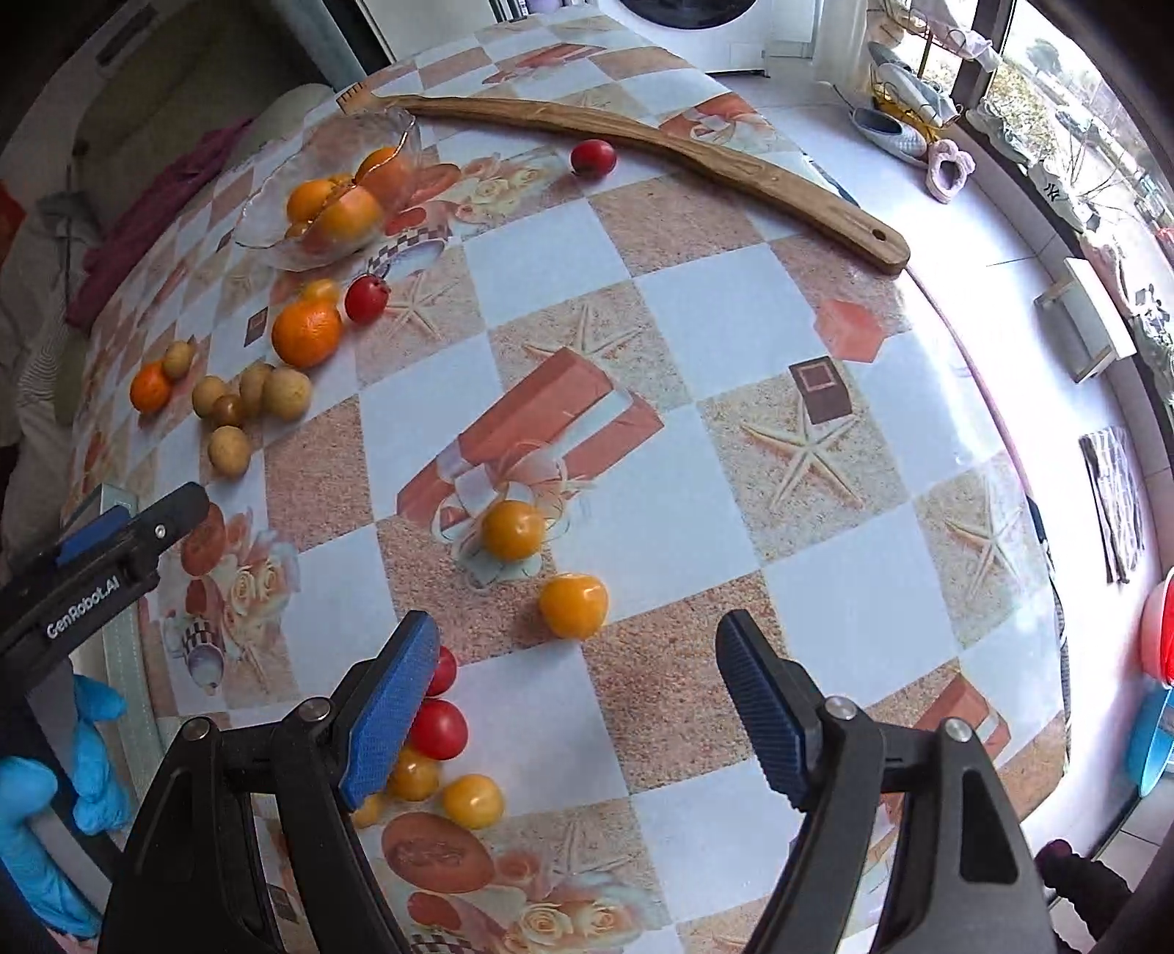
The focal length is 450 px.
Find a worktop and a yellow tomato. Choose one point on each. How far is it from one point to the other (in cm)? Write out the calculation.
Worktop: at (734, 331), depth ≈ 15.9 cm
Yellow tomato: at (572, 604), depth ≈ 13.4 cm
Difference across the image ≈ 11.5 cm
Depth difference = 15.9 − 13.4 = 2.5 cm
Total distance = √(difference across the image² + depth difference²) = √(11.5² + 2.5²) = 11.8 cm
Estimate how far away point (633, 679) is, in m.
0.14
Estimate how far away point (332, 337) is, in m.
0.18
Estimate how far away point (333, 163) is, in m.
0.21
